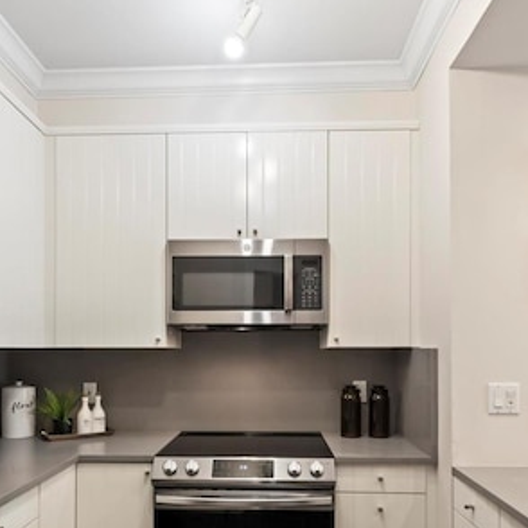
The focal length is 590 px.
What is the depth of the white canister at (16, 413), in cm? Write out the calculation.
Opposite edges: (18, 381), (18, 439)
True span: about 28.0 cm
Span in pixels = 439 - 381 = 58 px
Depth = focal length * true span / span in pixels = 590 * 28.0 / 58 = 284.8 cm
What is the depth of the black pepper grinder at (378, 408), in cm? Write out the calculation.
Opposite edges: (379, 384), (379, 438)
True span: about 26.3 cm
Span in pixels = 438 - 384 = 54 px
Depth = focal length * true span / span in pixels = 590 * 26.3 / 54 = 287.4 cm
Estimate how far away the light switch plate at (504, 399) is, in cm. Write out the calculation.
Opposite edges: (487, 398), (520, 398)
True span: about 12.2 cm
Span in pixels = 520 - 487 = 33 px
Depth = focal length * true span / span in pixels = 590 * 12.2 / 33 = 218.1 cm
